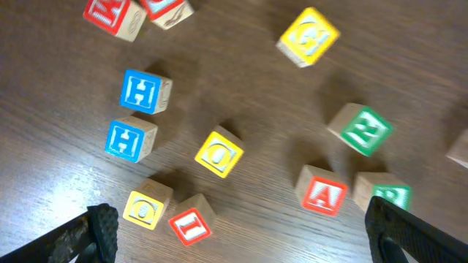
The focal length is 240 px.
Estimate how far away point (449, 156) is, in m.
0.212
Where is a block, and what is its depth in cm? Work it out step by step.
Location: (132, 131)
Endpoints: (124, 159), (136, 117)
Size in the image = sqrt((136 - 124)^2 + (159 - 117)^2) = 44 px
Actual size: about 3.9 cm
Depth = focal length * actual size / size in the image = 240 * 3.9 / 44 = 21.3 cm
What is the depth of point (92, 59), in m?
0.218
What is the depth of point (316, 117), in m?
0.216
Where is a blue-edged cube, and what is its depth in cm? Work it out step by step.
Location: (147, 88)
Endpoints: (140, 111), (150, 74)
Size in the image = sqrt((150 - 140)^2 + (111 - 74)^2) = 38 px
Actual size: about 3.1 cm
Depth = focal length * actual size / size in the image = 240 * 3.1 / 38 = 19.6 cm
